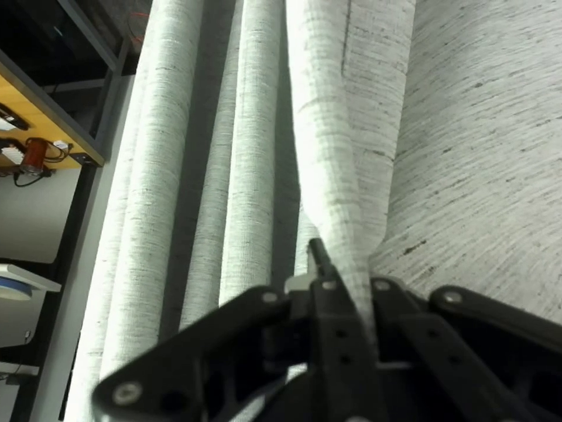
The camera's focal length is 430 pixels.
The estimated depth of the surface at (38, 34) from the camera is 1.6 meters.
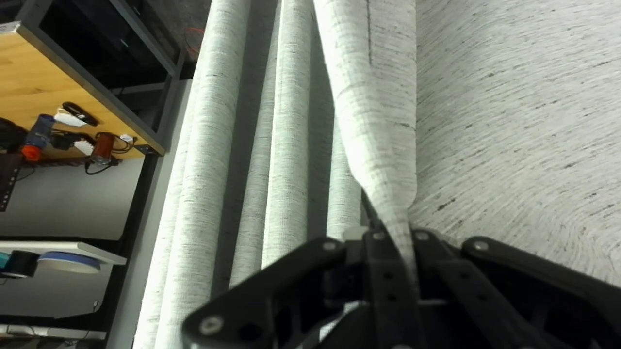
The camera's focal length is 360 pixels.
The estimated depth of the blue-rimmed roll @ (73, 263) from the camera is 1.3 meters.
